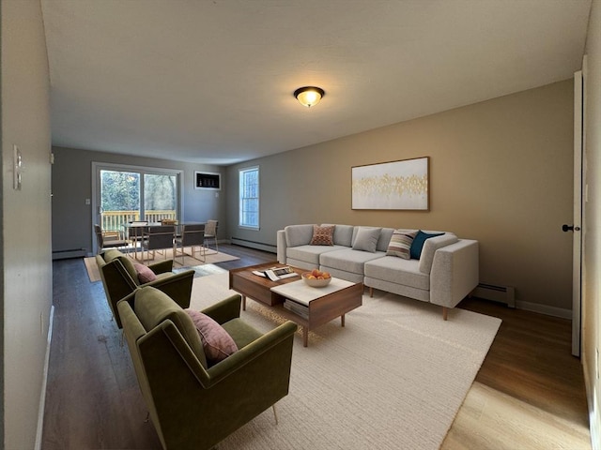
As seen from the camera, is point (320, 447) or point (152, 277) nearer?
point (320, 447)

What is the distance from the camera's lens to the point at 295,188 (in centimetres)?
610

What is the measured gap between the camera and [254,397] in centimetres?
127

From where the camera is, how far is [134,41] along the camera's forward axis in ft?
7.13

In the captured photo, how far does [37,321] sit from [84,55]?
7.51 feet

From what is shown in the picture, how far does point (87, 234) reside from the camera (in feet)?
20.5

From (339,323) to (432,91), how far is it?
9.23ft

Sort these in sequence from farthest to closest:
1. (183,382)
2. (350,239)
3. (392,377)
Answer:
1. (350,239)
2. (392,377)
3. (183,382)

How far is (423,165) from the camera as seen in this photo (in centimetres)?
388

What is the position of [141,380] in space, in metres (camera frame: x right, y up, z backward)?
(-0.71, -0.69, -1.18)

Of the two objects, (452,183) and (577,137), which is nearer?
(577,137)

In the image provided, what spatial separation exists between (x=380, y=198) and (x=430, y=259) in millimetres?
1753

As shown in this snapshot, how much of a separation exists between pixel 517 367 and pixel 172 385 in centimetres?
240

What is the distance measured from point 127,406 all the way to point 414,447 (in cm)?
166

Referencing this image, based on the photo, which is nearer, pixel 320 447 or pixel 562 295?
pixel 320 447

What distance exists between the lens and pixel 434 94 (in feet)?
10.3

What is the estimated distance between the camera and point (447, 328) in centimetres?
259

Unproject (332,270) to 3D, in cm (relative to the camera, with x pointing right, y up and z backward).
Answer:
(47, -66, -383)

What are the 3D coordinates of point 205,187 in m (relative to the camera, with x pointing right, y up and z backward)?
(-2.92, 1.17, -8.12)

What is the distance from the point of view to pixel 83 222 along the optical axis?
6211 millimetres

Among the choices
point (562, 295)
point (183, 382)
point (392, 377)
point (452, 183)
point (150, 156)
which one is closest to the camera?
point (183, 382)

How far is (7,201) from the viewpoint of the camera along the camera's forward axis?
0.76 meters

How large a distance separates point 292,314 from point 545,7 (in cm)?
295
